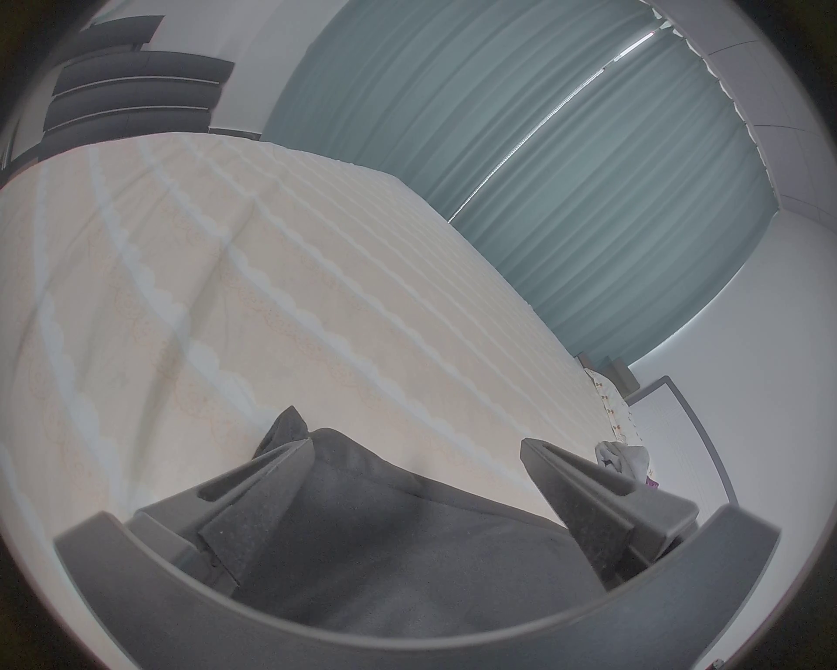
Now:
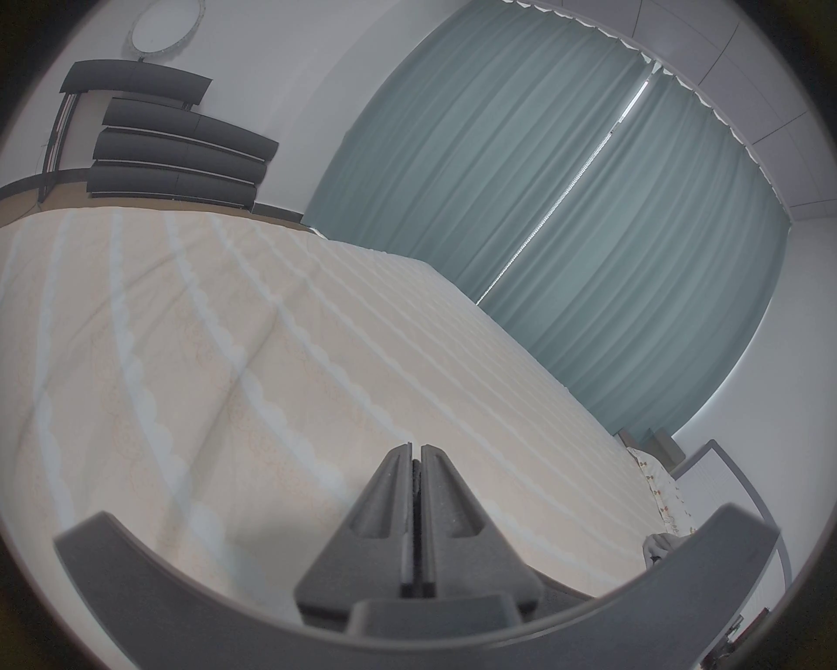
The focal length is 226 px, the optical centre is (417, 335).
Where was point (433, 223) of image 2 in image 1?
[405, 136]
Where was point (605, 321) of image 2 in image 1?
[574, 247]
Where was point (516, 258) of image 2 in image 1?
[490, 176]
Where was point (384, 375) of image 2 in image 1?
[354, 257]
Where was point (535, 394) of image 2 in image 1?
[498, 299]
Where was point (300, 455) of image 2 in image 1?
[283, 305]
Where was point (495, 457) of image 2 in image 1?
[456, 333]
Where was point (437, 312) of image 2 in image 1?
[405, 218]
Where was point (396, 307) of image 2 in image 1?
[365, 209]
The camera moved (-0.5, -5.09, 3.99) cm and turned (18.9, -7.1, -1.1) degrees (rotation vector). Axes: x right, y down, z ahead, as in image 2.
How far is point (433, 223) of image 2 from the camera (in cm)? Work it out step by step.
Same point in image 1: (405, 136)
Lens distortion: too large to triangulate
Depth ≈ 137.0 cm
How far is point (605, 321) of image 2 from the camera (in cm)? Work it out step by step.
Same point in image 1: (574, 247)
Lens distortion: too large to triangulate
Depth ≈ 107.4 cm
